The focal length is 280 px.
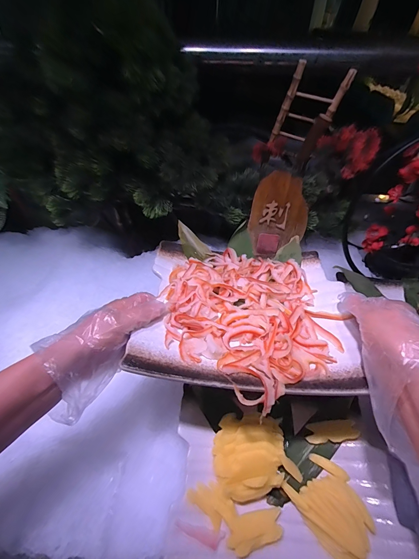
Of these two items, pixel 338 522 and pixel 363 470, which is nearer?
pixel 338 522

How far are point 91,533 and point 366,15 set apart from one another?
194.3 centimetres

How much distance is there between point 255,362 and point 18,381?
0.239m

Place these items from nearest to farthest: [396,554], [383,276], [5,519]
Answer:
1. [396,554]
2. [5,519]
3. [383,276]

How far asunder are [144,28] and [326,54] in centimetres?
31.8

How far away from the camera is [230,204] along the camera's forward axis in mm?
510

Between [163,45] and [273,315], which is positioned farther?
[163,45]

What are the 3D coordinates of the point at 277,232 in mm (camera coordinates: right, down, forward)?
(126, -87, 525)

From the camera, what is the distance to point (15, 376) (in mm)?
281

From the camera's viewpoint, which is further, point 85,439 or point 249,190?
point 249,190

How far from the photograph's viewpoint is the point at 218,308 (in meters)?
0.361

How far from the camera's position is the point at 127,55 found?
368 millimetres

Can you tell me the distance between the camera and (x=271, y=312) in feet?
1.105

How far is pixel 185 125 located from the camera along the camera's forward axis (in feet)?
1.482

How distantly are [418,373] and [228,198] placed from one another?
378 millimetres

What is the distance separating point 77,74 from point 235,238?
31.4cm

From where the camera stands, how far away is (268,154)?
1.706 feet

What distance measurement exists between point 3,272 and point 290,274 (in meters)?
0.628

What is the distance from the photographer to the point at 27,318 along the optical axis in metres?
0.555

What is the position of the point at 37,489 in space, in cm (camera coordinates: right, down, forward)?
(-23.5, 28.6, 38.8)

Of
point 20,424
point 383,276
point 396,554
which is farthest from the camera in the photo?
point 383,276

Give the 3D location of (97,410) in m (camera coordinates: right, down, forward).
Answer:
(-0.173, 0.202, 0.440)

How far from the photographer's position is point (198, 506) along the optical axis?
33.7 cm
